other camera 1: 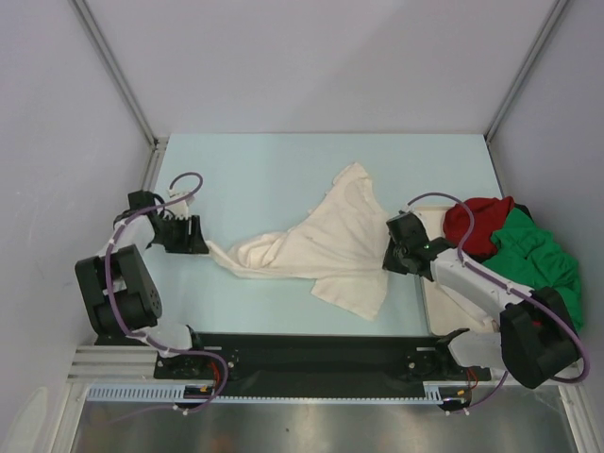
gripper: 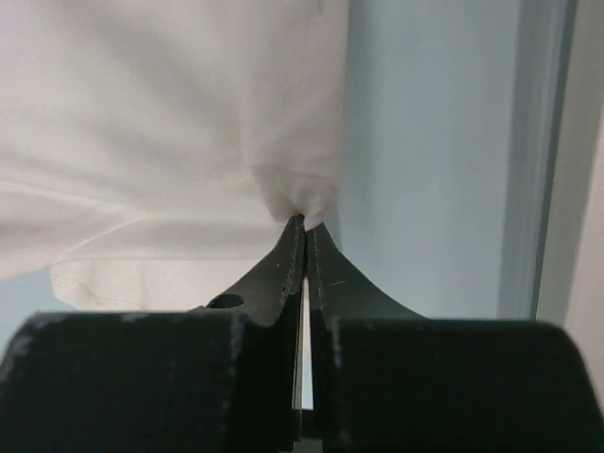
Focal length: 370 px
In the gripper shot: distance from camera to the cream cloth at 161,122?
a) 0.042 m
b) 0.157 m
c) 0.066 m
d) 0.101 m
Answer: b) 0.157 m
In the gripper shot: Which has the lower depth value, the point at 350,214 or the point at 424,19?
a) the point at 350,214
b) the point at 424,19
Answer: b) the point at 424,19
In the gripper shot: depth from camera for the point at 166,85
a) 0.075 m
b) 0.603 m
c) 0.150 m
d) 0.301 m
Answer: c) 0.150 m
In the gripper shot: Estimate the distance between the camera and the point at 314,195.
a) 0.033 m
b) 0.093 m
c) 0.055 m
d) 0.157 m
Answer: d) 0.157 m
